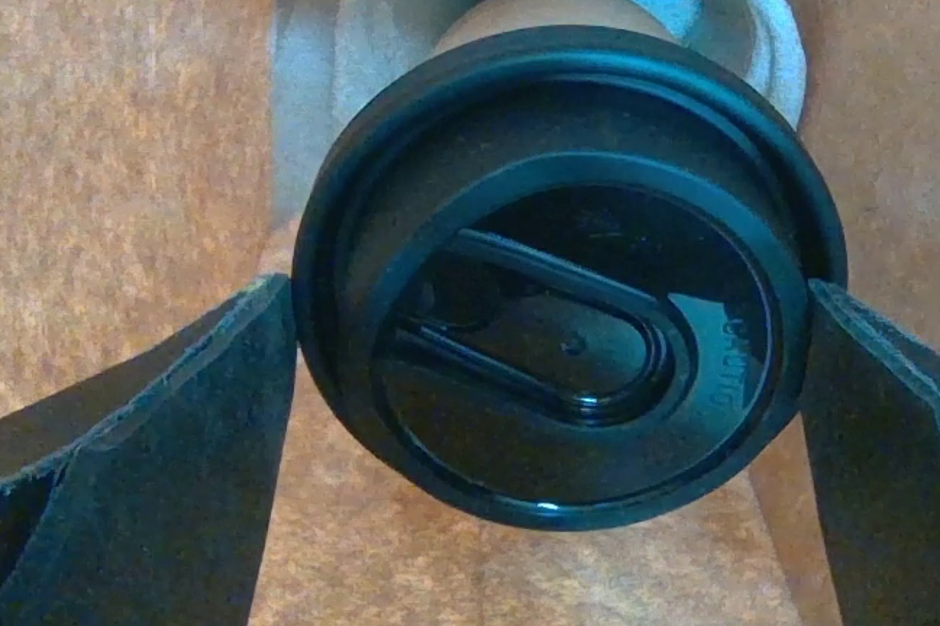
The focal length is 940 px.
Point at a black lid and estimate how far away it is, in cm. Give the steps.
Pixel: (572, 236)
Edges: (316, 183), (803, 365)
Apparent size = sqrt((803 - 316)**2 + (365 - 183)**2) = 520 px
Physical size ~ 7.6 cm
Distance = focal length * physical size / apparent size = 940 * 7.6 / 520 = 13.7 cm
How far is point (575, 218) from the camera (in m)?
0.131
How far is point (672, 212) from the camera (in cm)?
13.0
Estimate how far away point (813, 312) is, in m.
0.144
